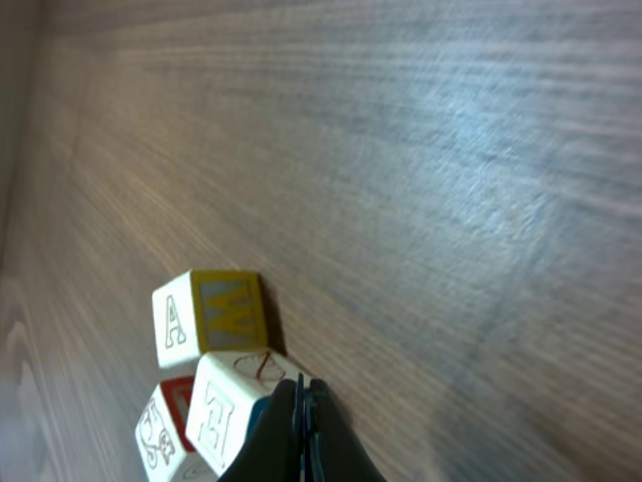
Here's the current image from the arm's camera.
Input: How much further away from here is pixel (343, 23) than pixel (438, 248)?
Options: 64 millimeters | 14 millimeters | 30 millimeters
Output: 30 millimeters
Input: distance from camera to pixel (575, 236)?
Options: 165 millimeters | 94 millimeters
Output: 94 millimeters
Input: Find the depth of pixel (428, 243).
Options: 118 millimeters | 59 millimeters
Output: 118 millimeters
